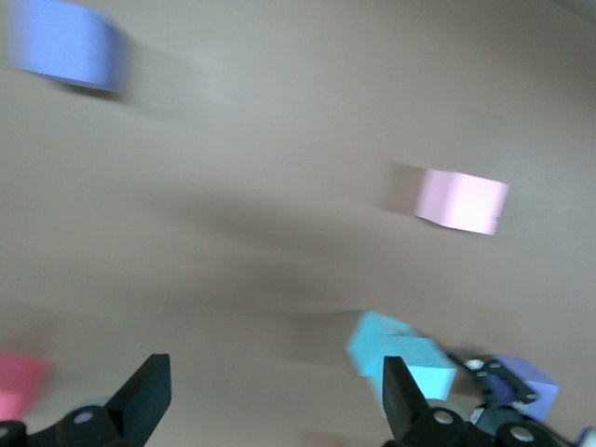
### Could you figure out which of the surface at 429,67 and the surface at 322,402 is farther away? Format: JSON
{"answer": "surface at 322,402"}

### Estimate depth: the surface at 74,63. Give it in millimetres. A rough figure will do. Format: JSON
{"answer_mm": 304}

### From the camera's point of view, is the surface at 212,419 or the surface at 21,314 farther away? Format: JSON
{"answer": "surface at 212,419"}

